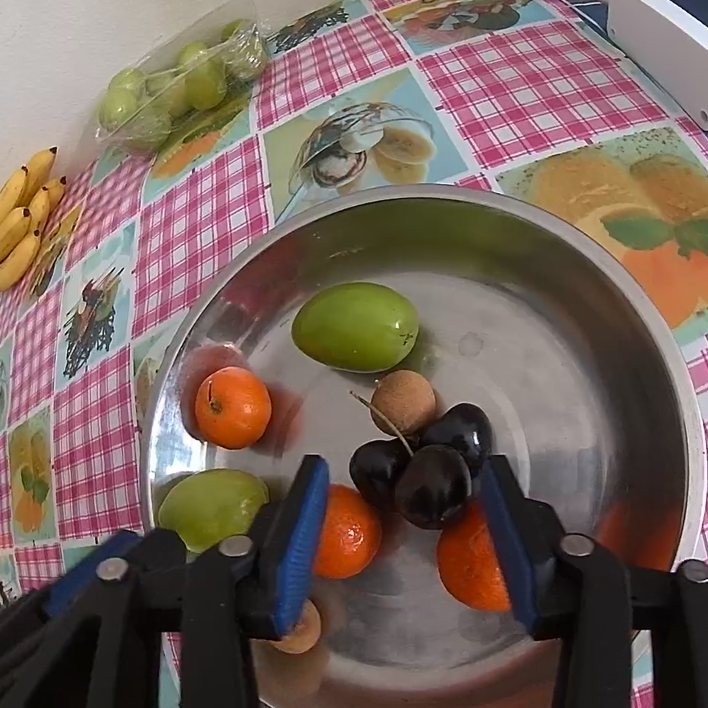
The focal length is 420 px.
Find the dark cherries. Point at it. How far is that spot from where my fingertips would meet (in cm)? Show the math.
Where the fingertips would meet: at (405, 474), depth ≈ 12.9 cm
Dark cherries: at (423, 460), depth ≈ 13.1 cm
Ahead = object depth - fingertip depth = 13.1 - 12.9 = 0.2 cm
Right of the fingertips ≈ 0.6 cm
Down from the fingertips ≈ -0.4 cm
Distance = √(ahead² + right² + down²) = √(0.2² + 0.6² + (-0.4)²) = 0.7 cm
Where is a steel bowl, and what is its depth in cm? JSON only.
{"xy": [645, 326], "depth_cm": 12.5}
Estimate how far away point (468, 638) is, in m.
0.14
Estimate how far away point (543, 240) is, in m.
0.15
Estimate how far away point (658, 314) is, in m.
0.12
